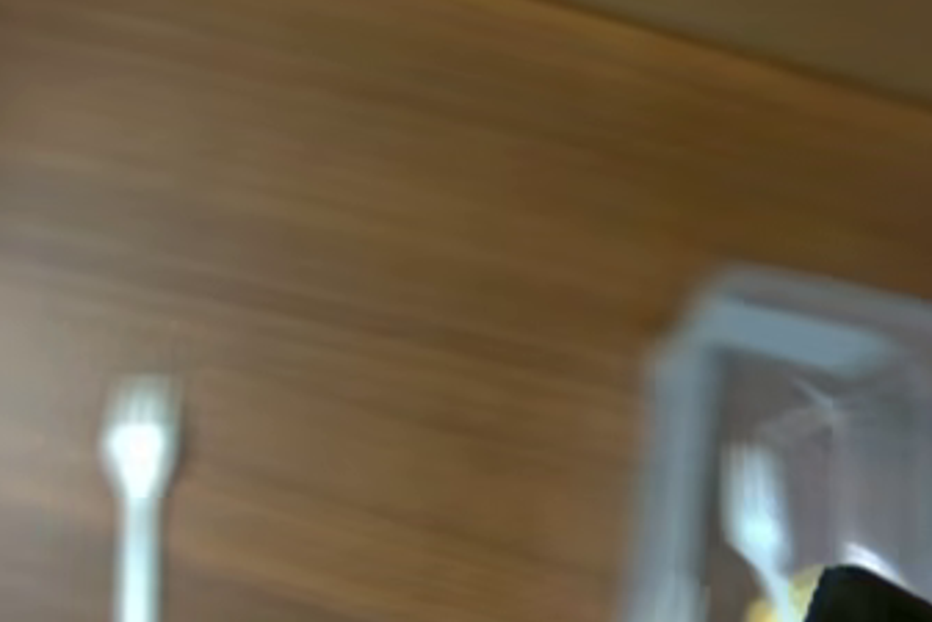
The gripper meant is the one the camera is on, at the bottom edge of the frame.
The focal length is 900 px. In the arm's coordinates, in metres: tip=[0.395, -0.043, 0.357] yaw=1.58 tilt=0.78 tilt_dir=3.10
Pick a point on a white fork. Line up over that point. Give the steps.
White fork: at (142, 438)
Going straight down, the gripper lands at: (348, 592)
Error right in the image ~ -0.107 m
Error up in the image ~ 0.073 m
Image right, in the arm's axes = (cos(yaw), sin(yaw)) = (cos(1.58), sin(1.58)) = (-0.009, 1.000)
Image up, in the arm's axes = (-sin(yaw), cos(yaw)) = (-1.000, -0.009)
Move = error right * image right + error up * image up = -0.107 * (-0.009, 1.000) + 0.073 * (-1.000, -0.009) = (-0.072, -0.108) m
Target = tip + move = (0.395, -0.043) + (-0.072, -0.108) = (0.323, -0.151) m
Length of the move = sqrt((-0.072)**2 + (-0.108)**2) = 0.130 m
Lined up to begin with (within 0.02 m)? 0.130 >= 0.02, so no
